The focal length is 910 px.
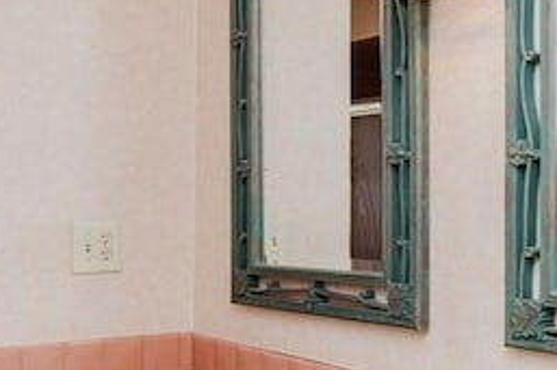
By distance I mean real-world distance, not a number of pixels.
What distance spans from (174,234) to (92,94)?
0.40 meters

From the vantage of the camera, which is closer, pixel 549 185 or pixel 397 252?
pixel 549 185

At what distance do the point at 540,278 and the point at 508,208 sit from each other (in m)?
0.12

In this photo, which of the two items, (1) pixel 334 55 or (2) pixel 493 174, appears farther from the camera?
(1) pixel 334 55

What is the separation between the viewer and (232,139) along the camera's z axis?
2.10 m

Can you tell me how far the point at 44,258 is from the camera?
202 centimetres

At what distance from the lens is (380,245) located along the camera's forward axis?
5.60 feet

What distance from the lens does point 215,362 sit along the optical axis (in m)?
2.14

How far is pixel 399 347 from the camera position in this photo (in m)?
1.67

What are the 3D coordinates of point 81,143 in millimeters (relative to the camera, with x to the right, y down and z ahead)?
(-452, -94, 2075)

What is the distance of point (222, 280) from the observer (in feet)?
7.05

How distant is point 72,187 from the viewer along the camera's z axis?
206cm

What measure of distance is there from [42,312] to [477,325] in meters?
0.99

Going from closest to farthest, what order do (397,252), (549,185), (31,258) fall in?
(549,185), (397,252), (31,258)

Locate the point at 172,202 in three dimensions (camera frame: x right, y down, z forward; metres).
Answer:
(-0.26, 0.04, 2.22)

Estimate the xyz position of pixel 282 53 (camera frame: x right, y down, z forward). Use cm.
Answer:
(1, -29, 199)

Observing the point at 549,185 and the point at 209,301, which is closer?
the point at 549,185

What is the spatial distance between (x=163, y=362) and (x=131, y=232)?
0.32 metres

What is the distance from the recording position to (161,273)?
2208 mm

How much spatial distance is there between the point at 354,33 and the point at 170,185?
0.66m

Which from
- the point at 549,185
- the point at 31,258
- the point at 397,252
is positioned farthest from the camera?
the point at 31,258

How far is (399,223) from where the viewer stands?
1.65 m

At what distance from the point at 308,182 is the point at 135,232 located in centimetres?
49
